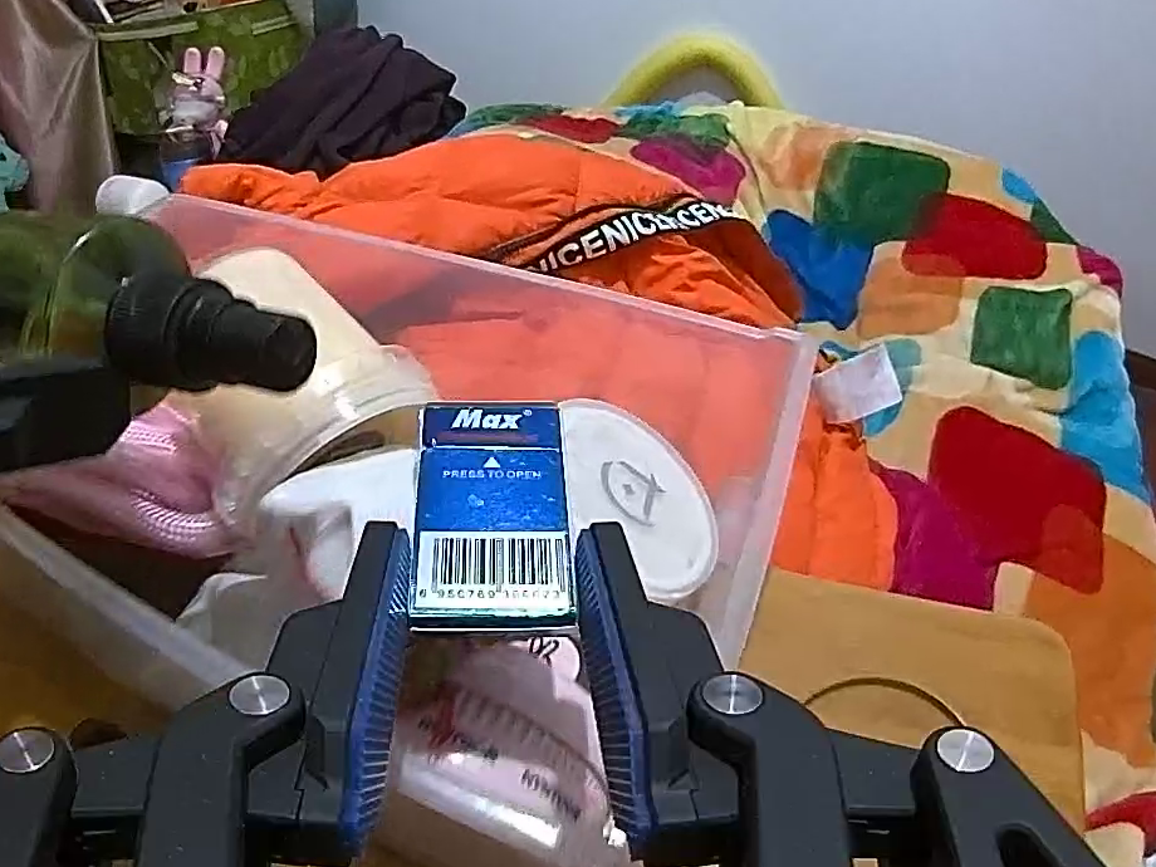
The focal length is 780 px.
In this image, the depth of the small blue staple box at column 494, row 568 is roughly twelve centimetres.
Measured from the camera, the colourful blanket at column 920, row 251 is sixty-seven centimetres away.
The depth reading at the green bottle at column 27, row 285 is fourteen centimetres.
